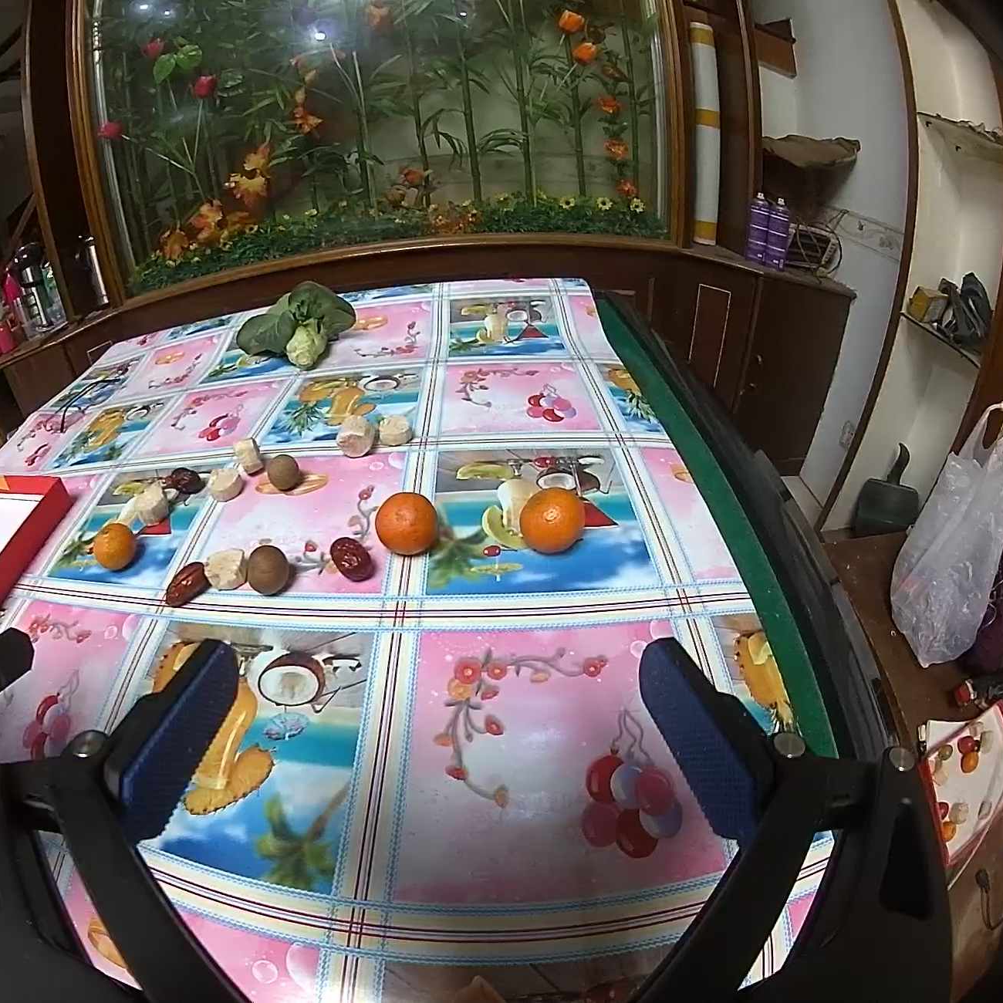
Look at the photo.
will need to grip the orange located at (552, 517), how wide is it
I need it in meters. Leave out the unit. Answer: 0.034
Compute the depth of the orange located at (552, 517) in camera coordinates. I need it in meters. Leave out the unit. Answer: 0.238
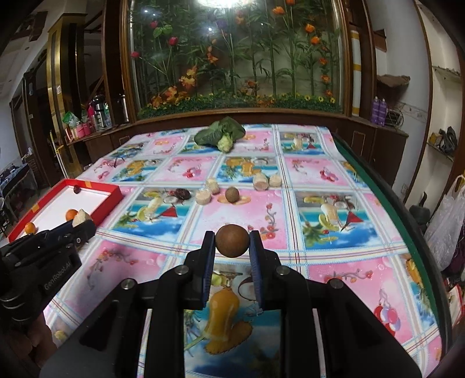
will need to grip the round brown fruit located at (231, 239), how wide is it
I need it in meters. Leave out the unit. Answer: 0.020
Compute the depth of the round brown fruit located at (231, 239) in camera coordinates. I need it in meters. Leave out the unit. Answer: 0.102
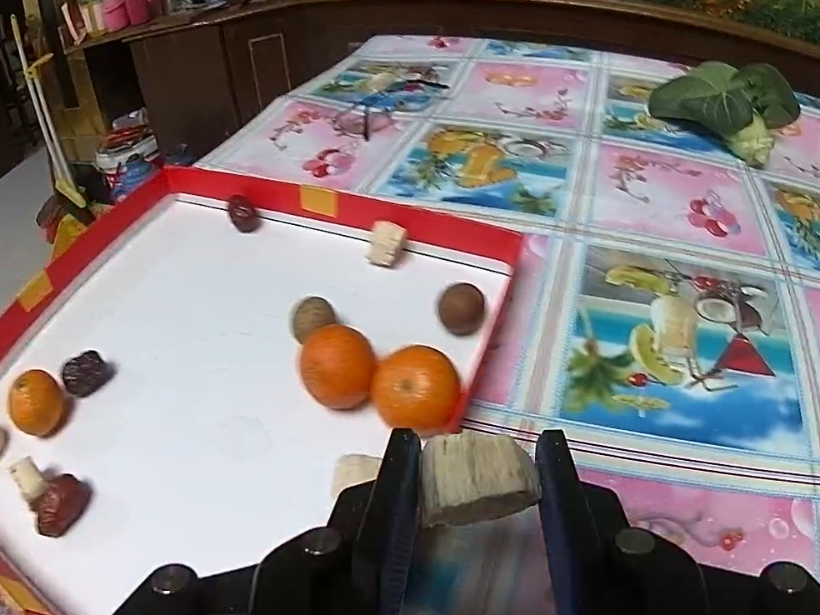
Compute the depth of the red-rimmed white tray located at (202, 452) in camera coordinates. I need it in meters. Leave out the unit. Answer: 0.186
